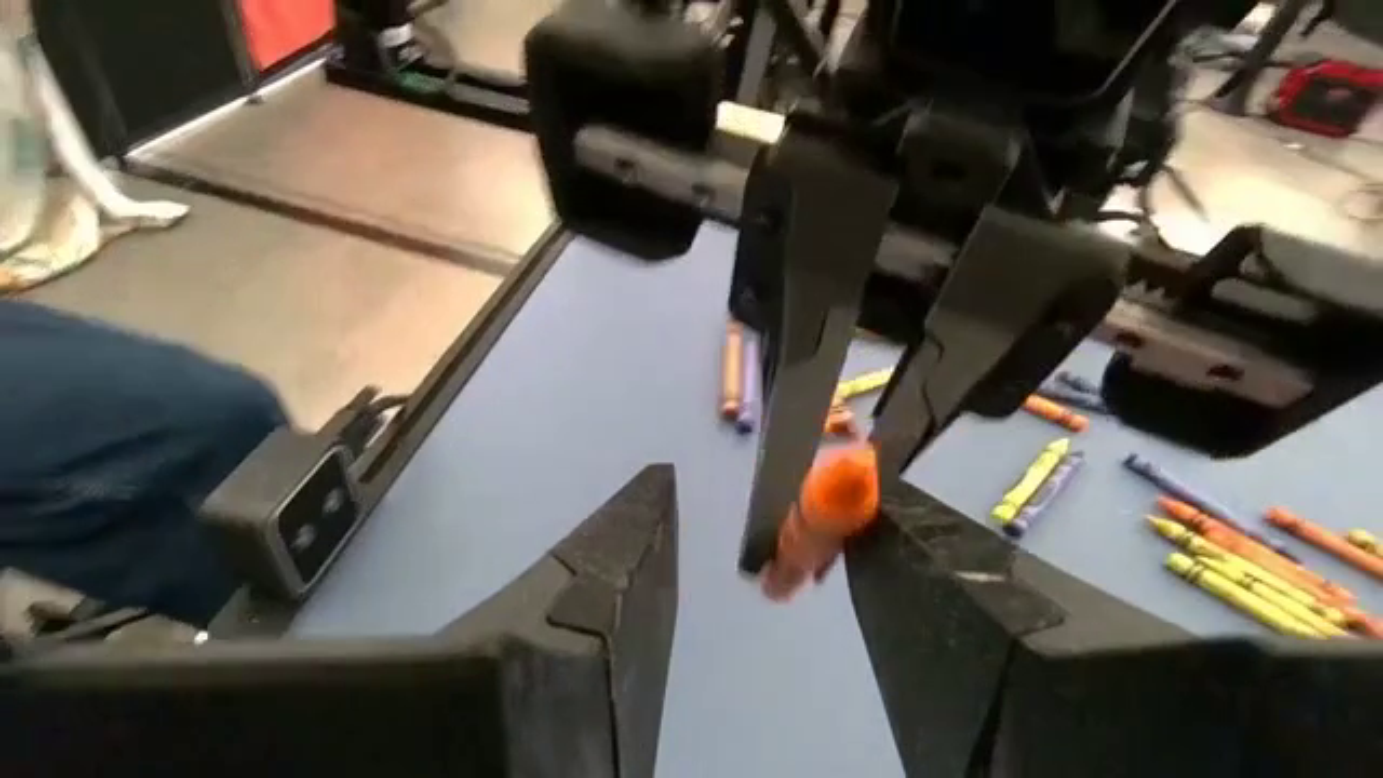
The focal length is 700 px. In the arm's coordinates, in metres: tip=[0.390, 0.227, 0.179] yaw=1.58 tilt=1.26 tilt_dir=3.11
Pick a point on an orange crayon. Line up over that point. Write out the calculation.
Orange crayon: pixel (837, 500)
Where the gripper would land: below the image
Offset right in the image ≈ 0.008 m
Offset up in the image ≈ -0.009 m, after correcting for the viewing angle (in raw pixels, the point is above the landing spot)
Image right, in the arm's axes = (cos(yaw), sin(yaw)) = (cos(1.58), sin(1.58)) = (-0.009, 1.000)
Image up, in the arm's axes = (-sin(yaw), cos(yaw)) = (-1.000, -0.009)
Move = offset right × image right + offset up × image up = 0.008 × (-0.009, 1.000) + (-0.009) × (-1.000, -0.009) = (0.009, 0.008) m
Goal = tip + move = (0.390, 0.227) + (0.009, 0.008) = (0.399, 0.235) m
Distance to move = √(0.009² + 0.008²) = 0.012 m
Lined up to begin with (within 0.02 m)? 0.012 < 0.02, so yes
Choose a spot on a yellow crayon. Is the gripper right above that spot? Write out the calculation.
Yellow crayon: pixel (1059, 446)
Where the gripper would land: below the image
Offset right in the image ≈ 0.229 m
Offset up in the image ≈ 0.218 m
Image right, in the arm's axes = (cos(yaw), sin(yaw)) = (cos(1.58), sin(1.58)) = (-0.009, 1.000)
Image up, in the arm's axes = (-sin(yaw), cos(yaw)) = (-1.000, -0.009)
Move = offset right × image right + offset up × image up = 0.229 × (-0.009, 1.000) + 0.218 × (-1.000, -0.009) = (-0.220, 0.227) m
Goal = tip + move = (0.390, 0.227) + (-0.220, 0.227) = (0.170, 0.454) m
Distance to move = √((-0.220)² + 0.227²) = 0.316 m
Lined up (within 0.02 m)? 0.316 ≥ 0.02, so no
